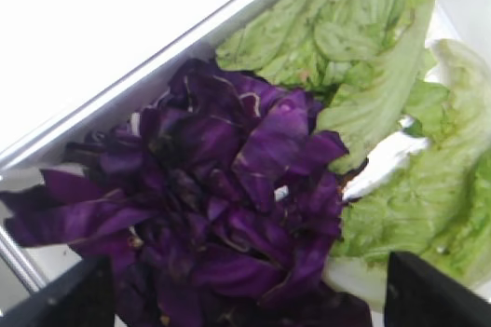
Prompt: Find the gripper displacement, left-right and up-down in the camera view, that aligns it with the tray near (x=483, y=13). (in millimeters) Positive means right and down.
Response: [94, -65]

Prompt: Say whether the purple cabbage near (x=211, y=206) is left of the gripper.
Response: Yes

Prompt: How far does the TCP still need to travel forward to reach the level of the tray? (in millimeters)
Response: 92

Prompt: What's the approach-axis offset to the purple cabbage from the fingertips? (in millimeters)
Response: 52

